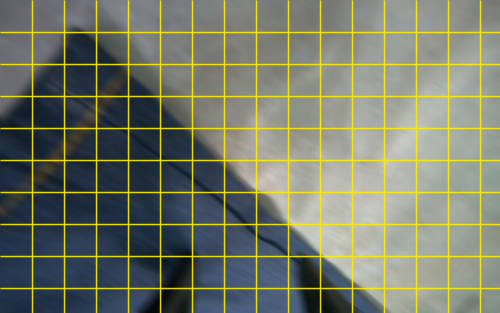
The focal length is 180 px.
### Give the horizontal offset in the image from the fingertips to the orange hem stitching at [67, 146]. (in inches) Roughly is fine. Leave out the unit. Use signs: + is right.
-2

